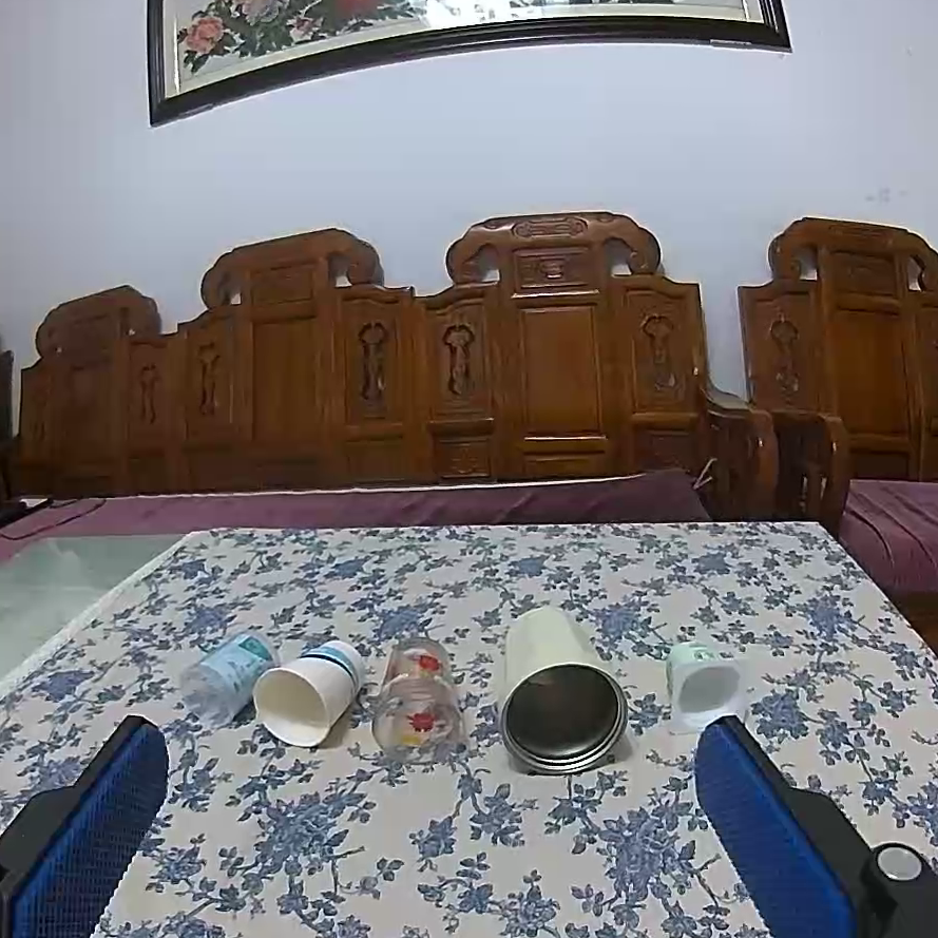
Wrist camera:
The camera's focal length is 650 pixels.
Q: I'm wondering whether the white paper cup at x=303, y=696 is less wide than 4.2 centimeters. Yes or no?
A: no
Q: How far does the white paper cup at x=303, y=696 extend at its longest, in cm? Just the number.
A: 9.9
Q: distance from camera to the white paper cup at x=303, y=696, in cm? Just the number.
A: 49.2
